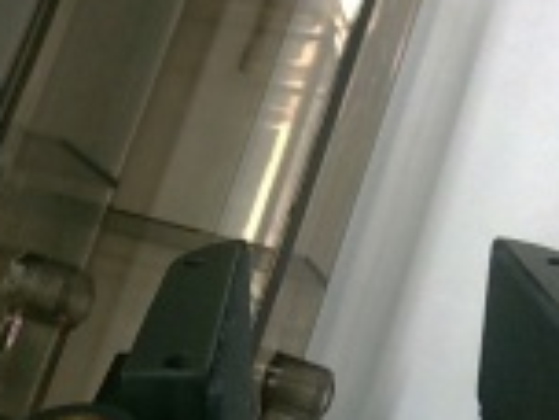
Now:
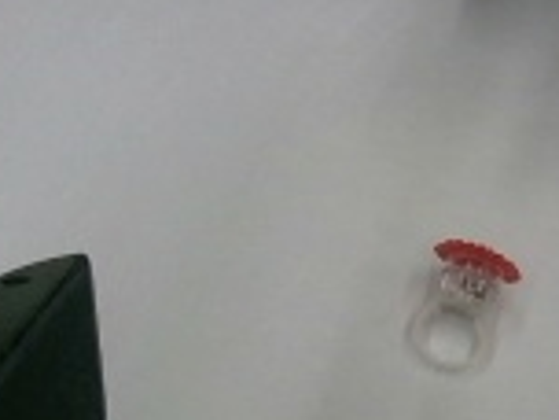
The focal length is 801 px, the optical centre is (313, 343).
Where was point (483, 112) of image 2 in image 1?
out of view
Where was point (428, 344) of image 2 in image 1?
out of view
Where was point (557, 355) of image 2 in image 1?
out of view
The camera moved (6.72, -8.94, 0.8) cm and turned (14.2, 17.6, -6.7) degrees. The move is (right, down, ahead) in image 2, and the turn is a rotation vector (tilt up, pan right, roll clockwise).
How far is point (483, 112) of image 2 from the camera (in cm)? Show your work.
Match in image 1: out of view, so can't triangulate
Depth ≈ 26.0 cm
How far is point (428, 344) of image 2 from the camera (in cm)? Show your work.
Match in image 1: out of view, so can't triangulate
Depth ≈ 22.1 cm
